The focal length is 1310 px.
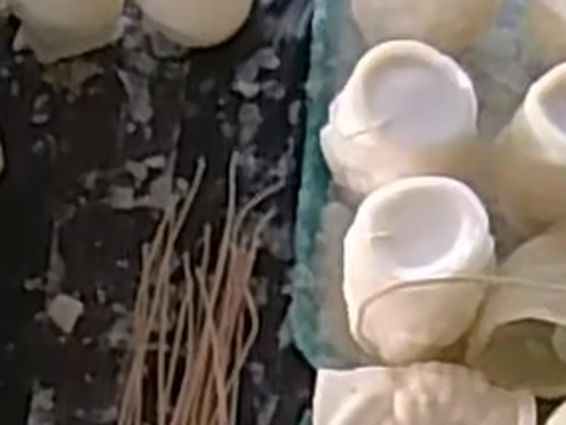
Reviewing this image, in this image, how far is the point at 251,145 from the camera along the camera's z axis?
0.74m

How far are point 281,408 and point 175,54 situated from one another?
222 millimetres

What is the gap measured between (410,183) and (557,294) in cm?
8.7

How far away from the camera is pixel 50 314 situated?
70.4 cm

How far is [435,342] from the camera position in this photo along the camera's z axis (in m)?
0.64

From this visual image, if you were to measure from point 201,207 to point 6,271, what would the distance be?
0.371 feet

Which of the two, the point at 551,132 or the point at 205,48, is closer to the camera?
the point at 551,132

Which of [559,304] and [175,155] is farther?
[175,155]

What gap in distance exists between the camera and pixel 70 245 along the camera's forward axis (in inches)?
28.42

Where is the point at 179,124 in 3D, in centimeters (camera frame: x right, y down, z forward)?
(-5.9, -5.1, 75.1)

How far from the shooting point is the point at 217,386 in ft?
2.24

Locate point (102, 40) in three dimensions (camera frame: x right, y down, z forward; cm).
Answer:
(-10.5, -10.0, 76.2)

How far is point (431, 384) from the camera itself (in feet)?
2.03

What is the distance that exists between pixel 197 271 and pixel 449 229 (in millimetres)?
165

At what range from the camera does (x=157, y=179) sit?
0.74 metres

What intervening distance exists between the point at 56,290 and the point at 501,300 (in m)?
0.24

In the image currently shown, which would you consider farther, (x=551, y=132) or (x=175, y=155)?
(x=175, y=155)

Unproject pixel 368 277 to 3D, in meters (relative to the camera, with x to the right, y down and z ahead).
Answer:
(0.040, 0.030, 0.613)

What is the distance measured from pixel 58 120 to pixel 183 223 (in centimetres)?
9.9

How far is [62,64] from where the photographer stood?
2.505 feet

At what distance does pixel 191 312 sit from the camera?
2.305 feet
